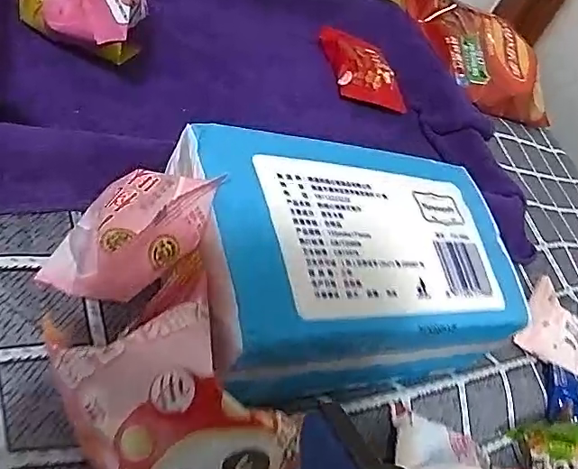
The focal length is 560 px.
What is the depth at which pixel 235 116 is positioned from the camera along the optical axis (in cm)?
30.1

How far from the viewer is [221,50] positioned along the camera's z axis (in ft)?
1.109

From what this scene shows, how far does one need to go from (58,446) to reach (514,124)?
52.6 cm

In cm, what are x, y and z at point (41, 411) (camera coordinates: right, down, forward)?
(-7.9, 5.9, 16.3)

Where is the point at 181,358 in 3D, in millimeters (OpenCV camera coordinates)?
(-27, 32, 139)

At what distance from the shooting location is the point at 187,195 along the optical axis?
173 mm

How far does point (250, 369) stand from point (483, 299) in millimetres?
111

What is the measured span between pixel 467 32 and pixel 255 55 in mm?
226

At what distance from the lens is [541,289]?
1.110ft

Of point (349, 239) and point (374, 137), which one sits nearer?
point (349, 239)

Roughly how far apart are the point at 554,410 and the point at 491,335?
0.381 ft

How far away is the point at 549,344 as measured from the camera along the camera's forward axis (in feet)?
1.049

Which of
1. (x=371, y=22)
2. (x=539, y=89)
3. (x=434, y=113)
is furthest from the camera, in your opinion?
(x=539, y=89)

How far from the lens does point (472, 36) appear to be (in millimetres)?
467

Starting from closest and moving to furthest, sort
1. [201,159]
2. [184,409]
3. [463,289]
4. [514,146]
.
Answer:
[184,409] → [201,159] → [463,289] → [514,146]

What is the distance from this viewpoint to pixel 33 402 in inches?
6.42

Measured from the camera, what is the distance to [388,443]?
224 mm

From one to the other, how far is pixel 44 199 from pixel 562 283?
362 millimetres

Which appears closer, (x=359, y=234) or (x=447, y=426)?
(x=359, y=234)

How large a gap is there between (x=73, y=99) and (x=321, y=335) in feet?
0.555

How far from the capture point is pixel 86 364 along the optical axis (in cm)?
13.7

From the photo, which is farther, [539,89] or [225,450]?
[539,89]

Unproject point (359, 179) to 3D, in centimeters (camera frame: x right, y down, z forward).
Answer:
(2.9, -2.2, 22.2)
